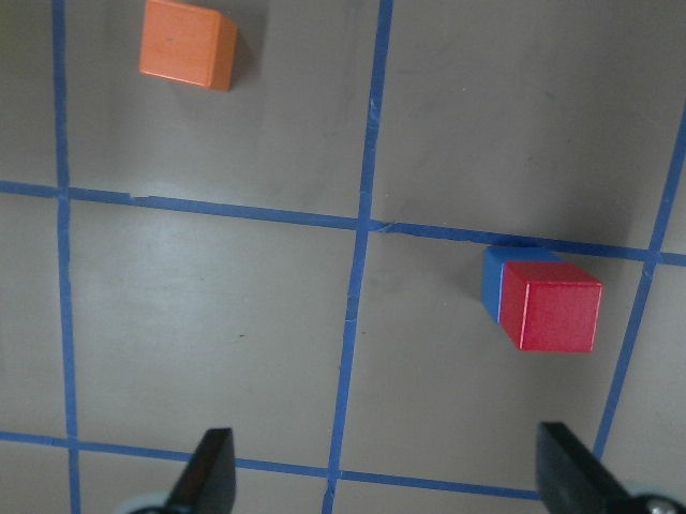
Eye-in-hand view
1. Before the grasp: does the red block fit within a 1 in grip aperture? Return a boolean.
false
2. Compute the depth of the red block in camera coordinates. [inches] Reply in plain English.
Measured from the camera, the red block is 12.5 in away.
